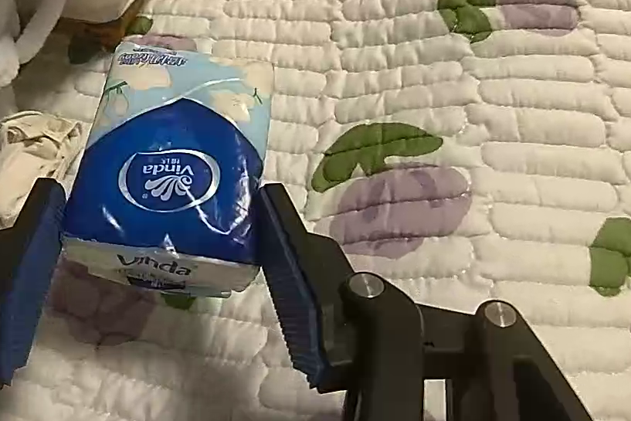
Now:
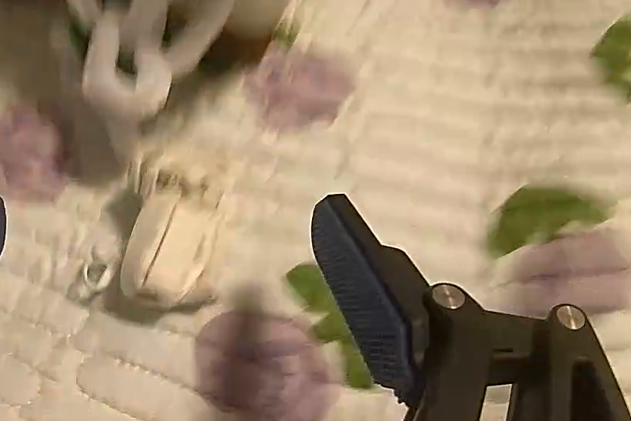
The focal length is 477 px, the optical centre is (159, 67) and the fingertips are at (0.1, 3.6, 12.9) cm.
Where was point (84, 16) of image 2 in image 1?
out of view
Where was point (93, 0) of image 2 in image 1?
out of view
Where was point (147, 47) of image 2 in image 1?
[1, 39]
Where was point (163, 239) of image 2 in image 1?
[3, 176]
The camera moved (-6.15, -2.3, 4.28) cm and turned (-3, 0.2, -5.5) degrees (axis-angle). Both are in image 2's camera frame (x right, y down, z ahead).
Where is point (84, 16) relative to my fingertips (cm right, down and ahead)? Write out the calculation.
Match in image 1: out of view, so can't triangulate
Depth by eye ≈ 15.3 cm
Right of the camera = (x - centre x) * depth / focal length = (84 - 159) * 15.3 / 477 = -2.4 cm
Down from the camera = (y - centre y) * depth / focal length = (16 - 67) * 15.3 / 477 = -1.6 cm
Offset = (right, down, depth) - fingertips = (-2.4, -1.6, 15.3) - (0.1, 3.6, 12.9) = (-2.5, -5.2, 2.4) cm
Between the fingers? no
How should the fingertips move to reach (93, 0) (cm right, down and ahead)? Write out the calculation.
Match in image 1: out of view, so can't triangulate
Depth by eye ≈ 15.3 cm
Right of the camera = (x - centre x) * depth / focal length = (93 - 159) * 15.3 / 477 = -2.1 cm
Down from the camera = (y - centre y) * depth / focal length = (0 - 67) * 15.3 / 477 = -2.1 cm
Offset = (right, down, depth) - fingertips = (-2.1, -2.1, 15.3) - (0.1, 3.6, 12.9) = (-2.2, -5.7, 2.4) cm
Between the fingers? no
